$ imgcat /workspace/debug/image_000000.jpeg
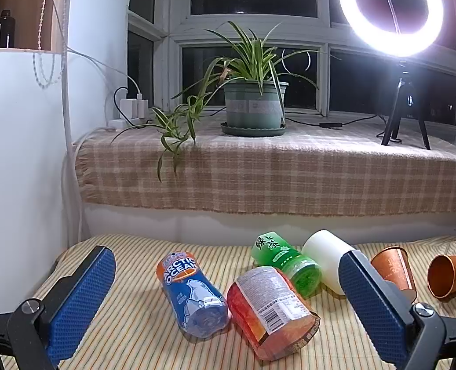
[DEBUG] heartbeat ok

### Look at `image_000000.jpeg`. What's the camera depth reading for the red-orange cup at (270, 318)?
24.9 cm

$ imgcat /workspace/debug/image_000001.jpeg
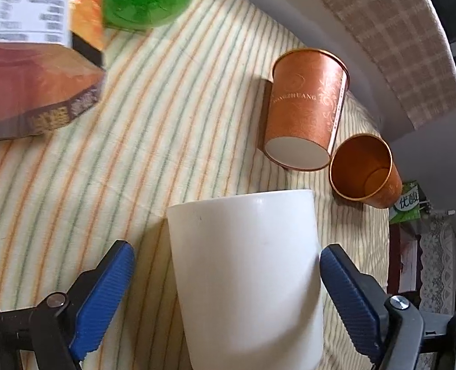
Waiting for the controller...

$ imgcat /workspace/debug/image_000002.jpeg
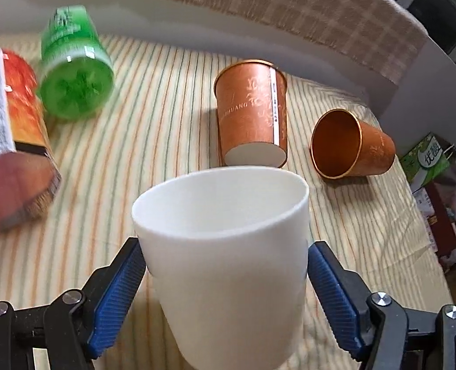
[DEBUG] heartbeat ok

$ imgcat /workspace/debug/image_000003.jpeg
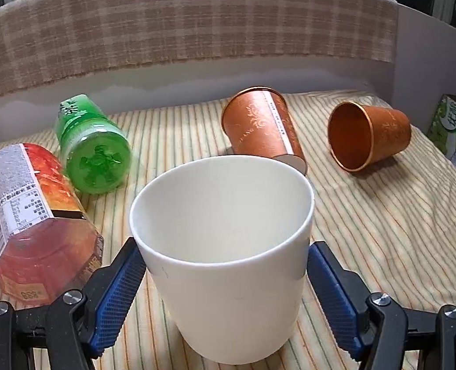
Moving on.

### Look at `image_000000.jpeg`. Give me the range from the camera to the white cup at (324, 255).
37.4 cm

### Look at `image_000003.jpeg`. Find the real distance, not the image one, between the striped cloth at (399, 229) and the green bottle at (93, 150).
27.6 cm

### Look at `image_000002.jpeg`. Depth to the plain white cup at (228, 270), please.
8.2 cm

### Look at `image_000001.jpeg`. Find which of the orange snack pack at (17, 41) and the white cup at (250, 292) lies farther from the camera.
the white cup

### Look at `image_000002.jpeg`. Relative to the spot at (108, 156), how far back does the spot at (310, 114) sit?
13.3 cm

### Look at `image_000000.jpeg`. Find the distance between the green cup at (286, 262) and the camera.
36.1 cm

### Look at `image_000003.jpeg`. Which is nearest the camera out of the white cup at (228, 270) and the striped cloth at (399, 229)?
the white cup

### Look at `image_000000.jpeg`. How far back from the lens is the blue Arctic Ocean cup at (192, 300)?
29.0 cm

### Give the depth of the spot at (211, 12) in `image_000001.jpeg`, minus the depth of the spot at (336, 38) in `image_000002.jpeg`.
-13.0 cm

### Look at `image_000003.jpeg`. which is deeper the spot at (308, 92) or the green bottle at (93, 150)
the spot at (308, 92)

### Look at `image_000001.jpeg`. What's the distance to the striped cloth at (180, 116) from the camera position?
16.6 cm

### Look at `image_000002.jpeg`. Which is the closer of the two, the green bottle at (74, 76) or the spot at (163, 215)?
the spot at (163, 215)

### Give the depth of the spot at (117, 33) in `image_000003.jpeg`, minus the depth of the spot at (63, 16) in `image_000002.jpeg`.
9.9 cm

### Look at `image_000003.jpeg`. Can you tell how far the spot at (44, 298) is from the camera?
14.2 cm

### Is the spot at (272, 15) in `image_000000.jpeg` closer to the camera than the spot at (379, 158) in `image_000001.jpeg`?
nope

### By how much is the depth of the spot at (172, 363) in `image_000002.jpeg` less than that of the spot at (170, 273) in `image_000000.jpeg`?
21.0 cm

